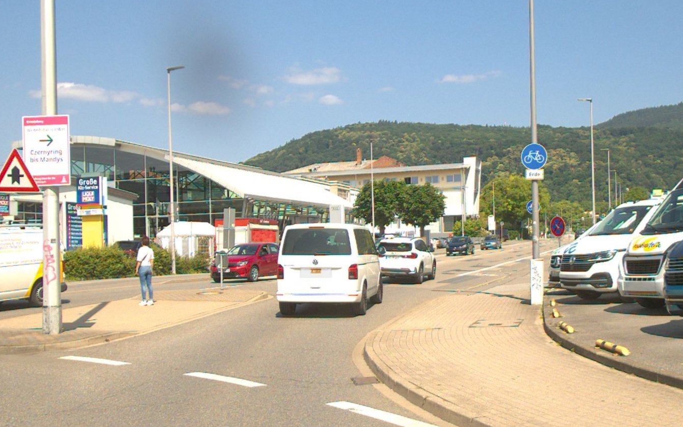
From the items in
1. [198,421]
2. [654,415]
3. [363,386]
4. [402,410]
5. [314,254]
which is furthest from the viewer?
[314,254]

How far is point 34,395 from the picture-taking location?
883cm

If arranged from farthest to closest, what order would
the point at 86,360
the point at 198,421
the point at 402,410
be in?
the point at 86,360 → the point at 402,410 → the point at 198,421

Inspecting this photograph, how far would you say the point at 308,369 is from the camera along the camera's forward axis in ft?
35.3

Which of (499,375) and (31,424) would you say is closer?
(31,424)

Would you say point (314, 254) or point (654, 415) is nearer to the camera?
point (654, 415)

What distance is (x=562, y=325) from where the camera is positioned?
12572mm

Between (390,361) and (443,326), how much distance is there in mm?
4599

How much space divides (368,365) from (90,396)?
3.58m

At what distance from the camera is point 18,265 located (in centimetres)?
2006

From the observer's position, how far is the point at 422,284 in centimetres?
2943

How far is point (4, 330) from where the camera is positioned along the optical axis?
16.4 m

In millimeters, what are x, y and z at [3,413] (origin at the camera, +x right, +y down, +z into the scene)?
(-3269, 1841, 7930)

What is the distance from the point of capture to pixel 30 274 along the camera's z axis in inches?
802

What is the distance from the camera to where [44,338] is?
14358mm

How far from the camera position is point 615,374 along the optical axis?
8.62 m

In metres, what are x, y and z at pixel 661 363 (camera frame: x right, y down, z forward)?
(3.32, 1.48, 8.38)

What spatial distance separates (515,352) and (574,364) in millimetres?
1541

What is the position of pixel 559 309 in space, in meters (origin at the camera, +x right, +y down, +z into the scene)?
(4.16, 1.74, 15.53)

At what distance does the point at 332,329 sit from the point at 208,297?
7.44 metres

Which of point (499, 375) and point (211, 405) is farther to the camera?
point (499, 375)

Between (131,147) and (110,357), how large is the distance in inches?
2272

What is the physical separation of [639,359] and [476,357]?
2.22 metres
